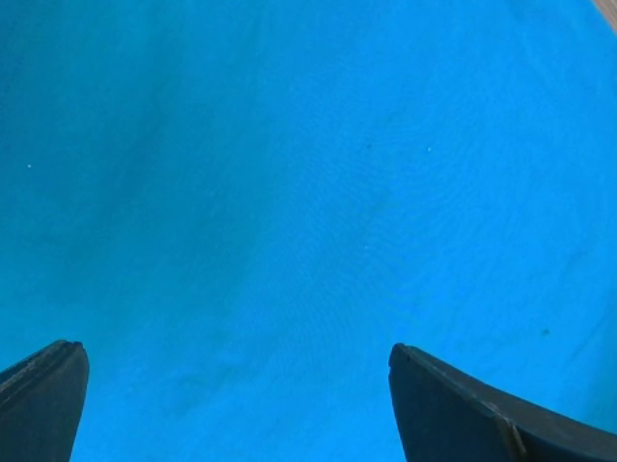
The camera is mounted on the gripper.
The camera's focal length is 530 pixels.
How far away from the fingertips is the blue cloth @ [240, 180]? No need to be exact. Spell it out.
eleven centimetres

